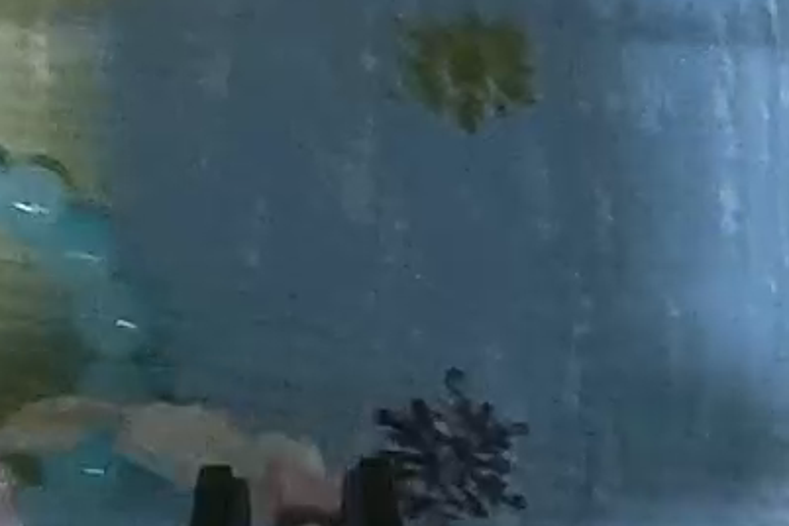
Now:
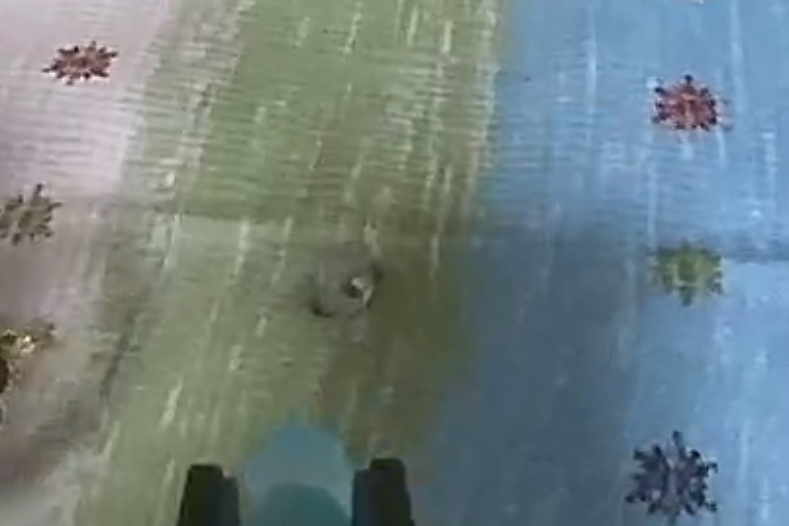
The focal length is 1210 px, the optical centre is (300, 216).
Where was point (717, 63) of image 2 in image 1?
out of view
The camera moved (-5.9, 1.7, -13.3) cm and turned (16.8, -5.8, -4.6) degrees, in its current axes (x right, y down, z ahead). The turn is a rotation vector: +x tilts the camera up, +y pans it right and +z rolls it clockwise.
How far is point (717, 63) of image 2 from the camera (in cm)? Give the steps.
Match in image 1: out of view, so can't triangulate
Estimated depth ≈ 35.5 cm
